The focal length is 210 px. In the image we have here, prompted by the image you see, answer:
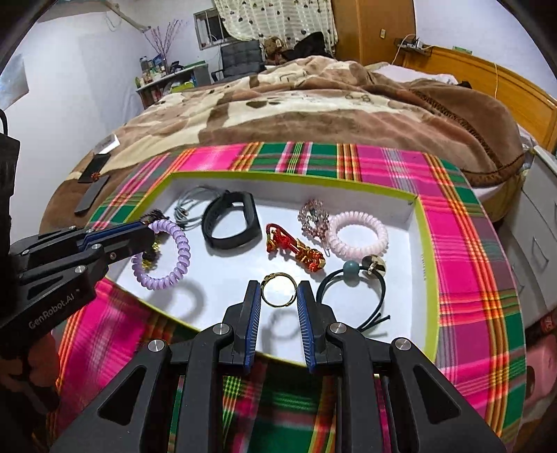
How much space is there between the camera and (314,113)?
0.543 metres

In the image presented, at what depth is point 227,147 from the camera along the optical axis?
0.333 meters

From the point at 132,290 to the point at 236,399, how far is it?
0.140 metres

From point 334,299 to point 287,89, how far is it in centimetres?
97.1

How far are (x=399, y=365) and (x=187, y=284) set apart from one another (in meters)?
0.166

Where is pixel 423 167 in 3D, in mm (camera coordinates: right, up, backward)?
(210, 95, -245)

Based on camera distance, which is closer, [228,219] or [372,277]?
[372,277]

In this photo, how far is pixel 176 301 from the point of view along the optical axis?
0.521 ft

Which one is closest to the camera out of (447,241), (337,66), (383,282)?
(383,282)

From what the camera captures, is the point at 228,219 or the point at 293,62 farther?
the point at 293,62

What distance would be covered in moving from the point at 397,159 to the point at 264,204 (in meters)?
0.207

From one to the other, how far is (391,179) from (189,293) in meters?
0.253

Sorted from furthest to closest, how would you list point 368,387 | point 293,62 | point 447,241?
point 293,62 → point 447,241 → point 368,387

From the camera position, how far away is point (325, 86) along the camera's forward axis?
30.32 inches

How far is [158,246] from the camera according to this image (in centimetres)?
20.2

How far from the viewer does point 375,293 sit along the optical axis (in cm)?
14.4

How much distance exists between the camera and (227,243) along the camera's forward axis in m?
0.181

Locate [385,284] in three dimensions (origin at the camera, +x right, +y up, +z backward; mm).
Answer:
(76, -36, -134)

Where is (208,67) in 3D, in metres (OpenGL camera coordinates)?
(-0.793, 1.907, -1.822)

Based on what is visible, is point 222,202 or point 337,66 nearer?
point 222,202

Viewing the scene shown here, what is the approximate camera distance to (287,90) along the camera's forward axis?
808 mm

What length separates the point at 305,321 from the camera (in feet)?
0.278

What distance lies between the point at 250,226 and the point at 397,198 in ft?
0.444
